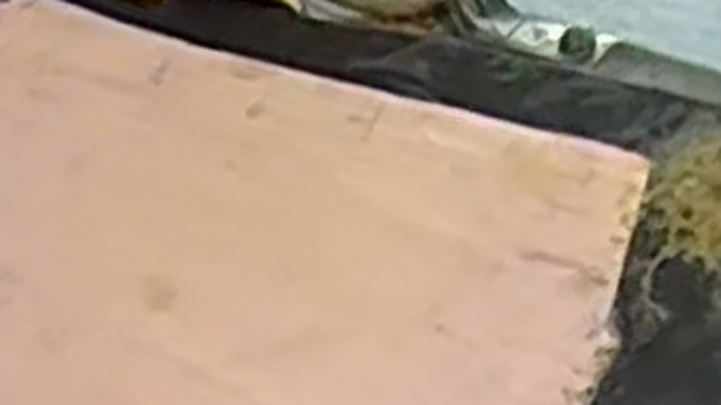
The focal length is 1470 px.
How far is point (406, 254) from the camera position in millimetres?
401

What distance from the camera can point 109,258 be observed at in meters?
0.397

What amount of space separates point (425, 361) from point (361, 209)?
5.7 centimetres

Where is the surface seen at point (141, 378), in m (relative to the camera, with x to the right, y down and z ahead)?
(-0.056, 0.045, 0.372)

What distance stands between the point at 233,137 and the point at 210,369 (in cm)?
8.4

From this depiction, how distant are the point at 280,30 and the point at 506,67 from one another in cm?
7.2

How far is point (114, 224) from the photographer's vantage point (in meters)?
0.405

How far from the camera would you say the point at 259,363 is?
0.377m

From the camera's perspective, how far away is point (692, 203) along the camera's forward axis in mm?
419

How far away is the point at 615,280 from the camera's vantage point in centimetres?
39.7

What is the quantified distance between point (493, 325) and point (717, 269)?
6.4cm

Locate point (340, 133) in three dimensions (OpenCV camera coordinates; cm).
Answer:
(-0.6, -2.0, 43.5)

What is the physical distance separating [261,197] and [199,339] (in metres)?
0.052

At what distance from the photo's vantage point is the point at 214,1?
48.1 centimetres

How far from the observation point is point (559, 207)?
0.414 m

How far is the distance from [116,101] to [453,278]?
0.121m

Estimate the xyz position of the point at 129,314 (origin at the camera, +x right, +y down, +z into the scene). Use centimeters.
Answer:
(-6.1, 2.9, 38.5)

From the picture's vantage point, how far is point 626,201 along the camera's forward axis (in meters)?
0.418
